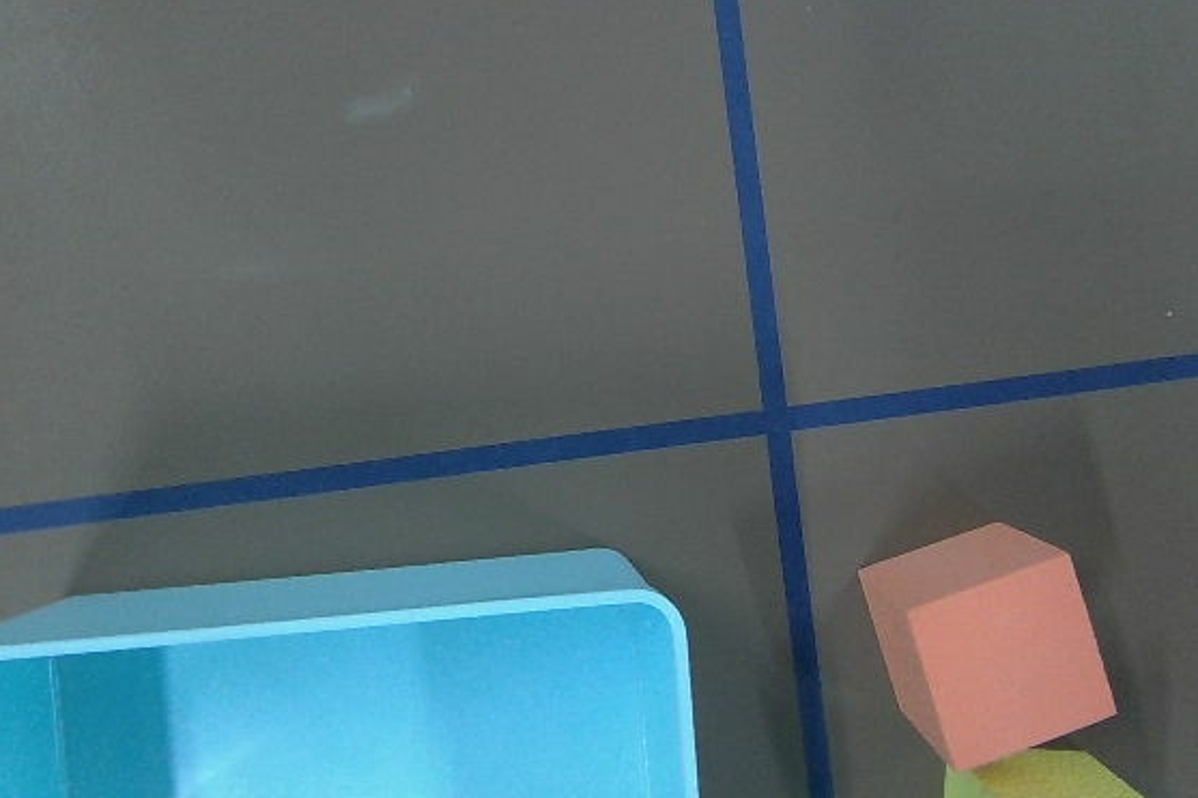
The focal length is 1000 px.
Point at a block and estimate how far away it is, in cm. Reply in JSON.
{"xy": [979, 616], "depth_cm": 35.5}
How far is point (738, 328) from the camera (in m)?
0.41
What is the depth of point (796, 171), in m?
0.41
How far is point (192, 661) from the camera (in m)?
0.39
